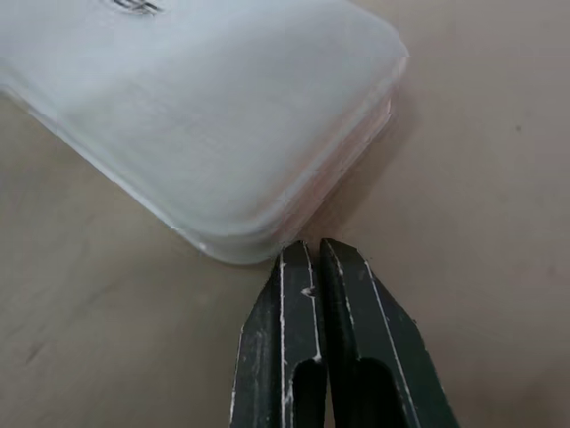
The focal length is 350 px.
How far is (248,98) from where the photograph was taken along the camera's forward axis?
3.96 inches

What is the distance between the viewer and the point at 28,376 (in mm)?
87

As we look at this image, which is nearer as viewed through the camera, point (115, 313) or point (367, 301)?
point (367, 301)

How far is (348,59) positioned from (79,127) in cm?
8.0

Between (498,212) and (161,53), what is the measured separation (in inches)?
4.58

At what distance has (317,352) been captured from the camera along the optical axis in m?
0.059

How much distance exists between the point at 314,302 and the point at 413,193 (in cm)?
6.3

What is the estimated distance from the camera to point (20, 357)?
87mm

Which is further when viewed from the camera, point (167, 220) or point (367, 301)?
point (167, 220)

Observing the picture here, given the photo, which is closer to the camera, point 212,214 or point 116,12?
point 212,214

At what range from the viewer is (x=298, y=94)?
0.329 ft

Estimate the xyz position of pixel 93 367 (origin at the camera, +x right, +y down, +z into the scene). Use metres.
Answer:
(-0.048, 0.039, 0.088)

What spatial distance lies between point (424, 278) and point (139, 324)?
79 mm

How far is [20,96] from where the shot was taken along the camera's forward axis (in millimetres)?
105

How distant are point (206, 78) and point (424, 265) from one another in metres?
0.085

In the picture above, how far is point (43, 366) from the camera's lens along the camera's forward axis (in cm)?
8.6

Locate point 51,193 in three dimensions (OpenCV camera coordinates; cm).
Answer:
(-6.9, -0.6, 10.5)

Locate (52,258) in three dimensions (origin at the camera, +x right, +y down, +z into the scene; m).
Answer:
(-0.063, 0.012, 0.096)

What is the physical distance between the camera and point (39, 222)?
100mm

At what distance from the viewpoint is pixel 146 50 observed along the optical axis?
10.8 cm
